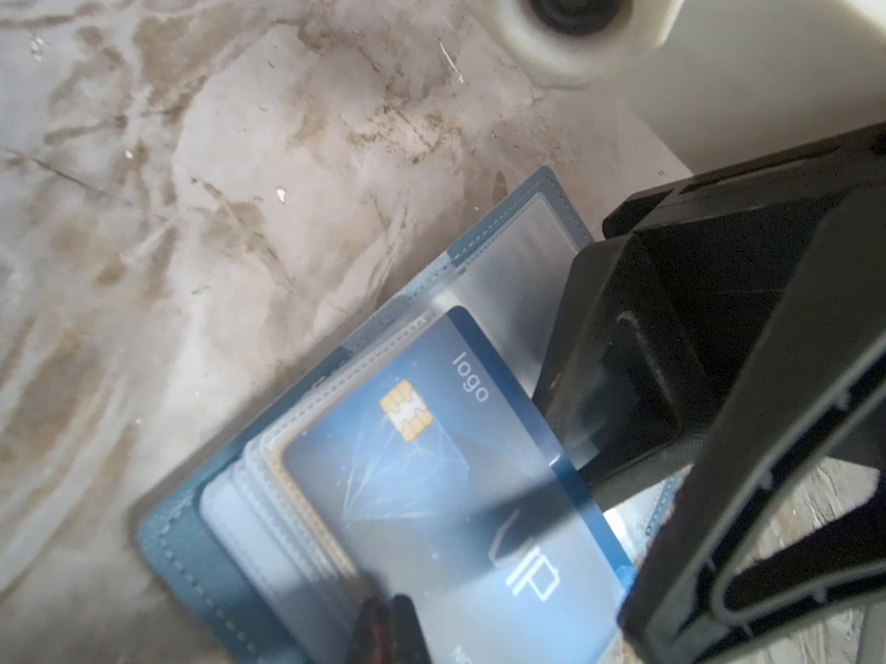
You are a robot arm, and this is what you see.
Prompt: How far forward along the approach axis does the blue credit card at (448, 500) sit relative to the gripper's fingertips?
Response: 16 millimeters

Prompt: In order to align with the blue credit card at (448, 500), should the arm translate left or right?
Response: right

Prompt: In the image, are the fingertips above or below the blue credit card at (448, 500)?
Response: below

